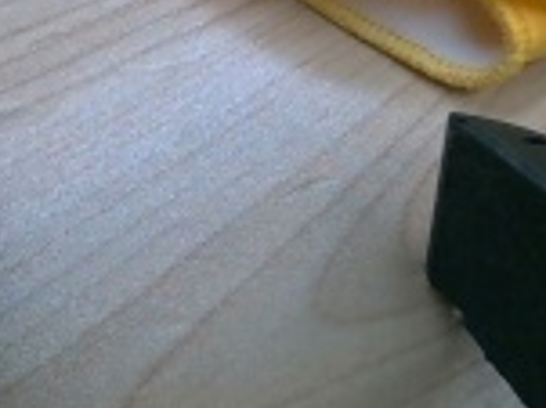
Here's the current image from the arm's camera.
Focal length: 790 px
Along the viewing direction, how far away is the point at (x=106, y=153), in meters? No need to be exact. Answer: The depth is 0.11 m.
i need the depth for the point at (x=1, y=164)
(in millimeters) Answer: Roughly 107 mm.
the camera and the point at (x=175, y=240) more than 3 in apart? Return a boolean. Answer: True
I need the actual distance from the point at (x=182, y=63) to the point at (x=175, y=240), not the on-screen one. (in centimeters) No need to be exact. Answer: About 3 cm apart.
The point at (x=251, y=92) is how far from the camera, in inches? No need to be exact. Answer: The depth is 5 in.
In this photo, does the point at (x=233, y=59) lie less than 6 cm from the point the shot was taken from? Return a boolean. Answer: False
